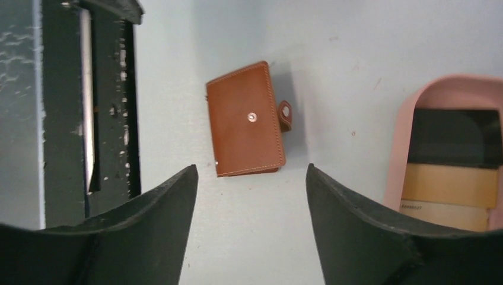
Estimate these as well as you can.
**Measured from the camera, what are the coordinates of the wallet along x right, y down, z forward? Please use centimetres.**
[-0.5, -1.9, 25.5]

